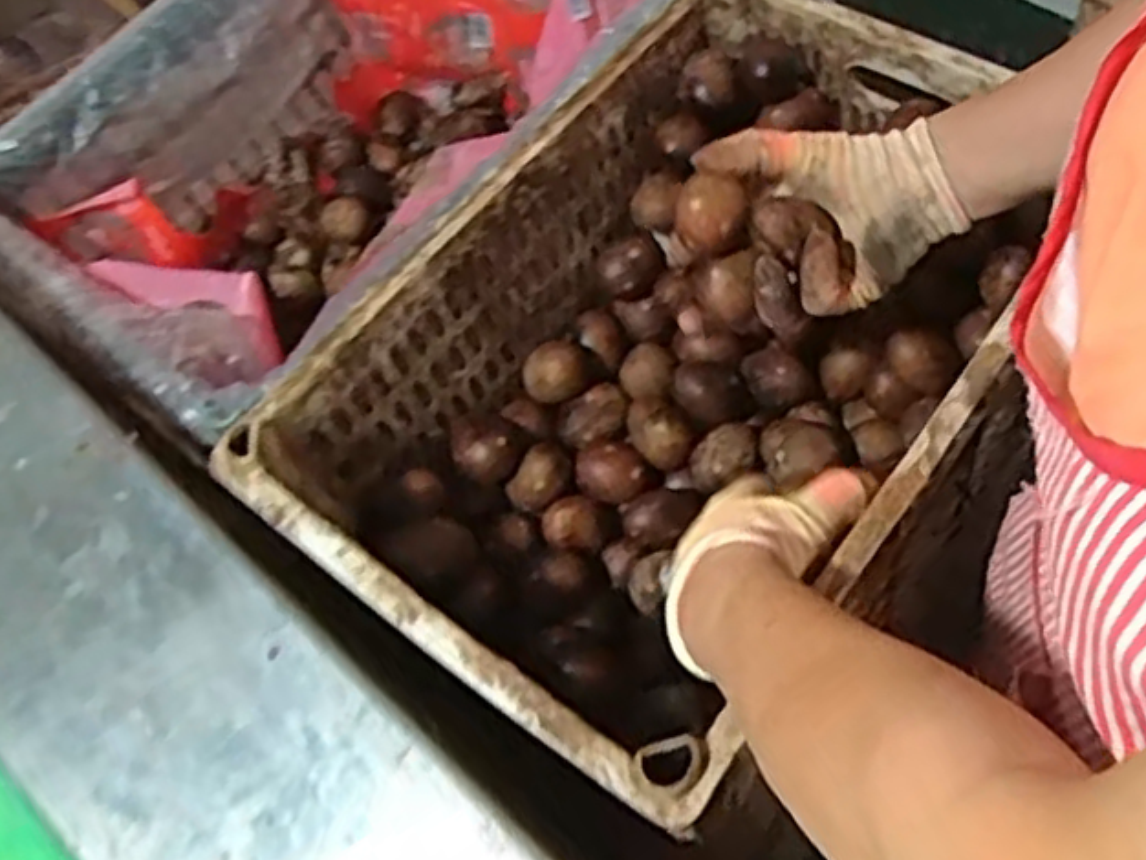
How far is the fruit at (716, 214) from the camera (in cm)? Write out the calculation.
Edge pixels: (709, 173), (709, 257)
Real span ≈ 4.2 cm
Apparent span = 257 − 173 = 84 px
Focal length ≈ 1090 px
Depth = focal length × real span / apparent span = 1090 × 4.2 / 84 = 54.5 cm
